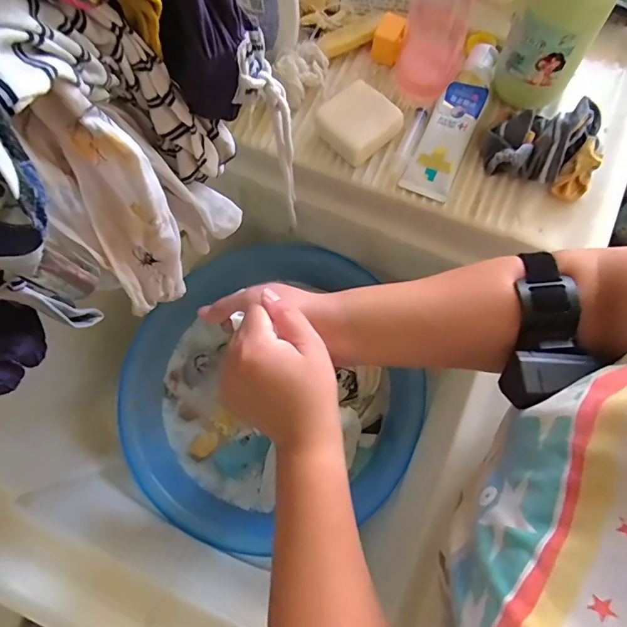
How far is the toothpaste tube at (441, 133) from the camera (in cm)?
41.9
